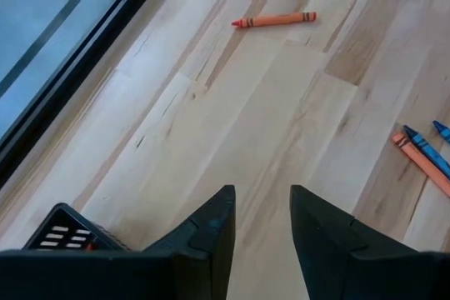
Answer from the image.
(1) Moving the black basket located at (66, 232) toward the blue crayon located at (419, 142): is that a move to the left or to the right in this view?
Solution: right
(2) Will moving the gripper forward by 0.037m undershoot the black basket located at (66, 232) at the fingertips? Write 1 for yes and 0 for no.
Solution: 1
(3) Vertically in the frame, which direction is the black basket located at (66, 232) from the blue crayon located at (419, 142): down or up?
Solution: down
